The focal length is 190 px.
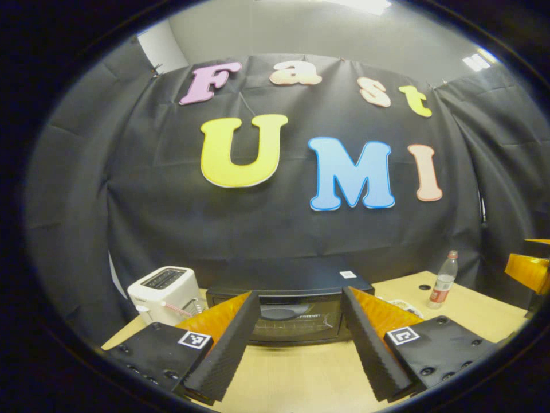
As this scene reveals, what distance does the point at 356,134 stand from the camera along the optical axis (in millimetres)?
681

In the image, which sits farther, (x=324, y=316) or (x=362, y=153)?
(x=362, y=153)

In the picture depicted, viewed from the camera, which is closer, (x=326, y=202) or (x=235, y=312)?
(x=235, y=312)

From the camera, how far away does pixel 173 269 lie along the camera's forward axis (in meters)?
0.494

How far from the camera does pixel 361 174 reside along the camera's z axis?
664mm

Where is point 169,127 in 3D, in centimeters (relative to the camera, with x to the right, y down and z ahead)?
(-51.4, -42.6, 69.5)

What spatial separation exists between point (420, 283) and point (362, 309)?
2.435 ft

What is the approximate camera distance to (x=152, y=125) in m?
0.689

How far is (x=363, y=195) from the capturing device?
0.659 meters

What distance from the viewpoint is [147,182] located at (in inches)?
25.62

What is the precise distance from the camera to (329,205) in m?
0.654

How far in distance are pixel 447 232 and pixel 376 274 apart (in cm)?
48.8

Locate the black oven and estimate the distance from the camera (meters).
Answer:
(294, 312), 0.295 meters

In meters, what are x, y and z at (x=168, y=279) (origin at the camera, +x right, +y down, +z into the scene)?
(-0.309, 0.228, 0.419)

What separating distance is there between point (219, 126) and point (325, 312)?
2.675 feet

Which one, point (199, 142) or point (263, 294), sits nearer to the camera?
point (263, 294)

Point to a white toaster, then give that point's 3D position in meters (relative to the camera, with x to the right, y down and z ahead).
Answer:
(165, 293), at (-0.275, 0.235, 0.342)

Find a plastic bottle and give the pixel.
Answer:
(443, 281)

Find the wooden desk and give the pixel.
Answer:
(300, 378)

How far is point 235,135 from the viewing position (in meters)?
0.690

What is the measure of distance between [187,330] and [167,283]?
434 millimetres
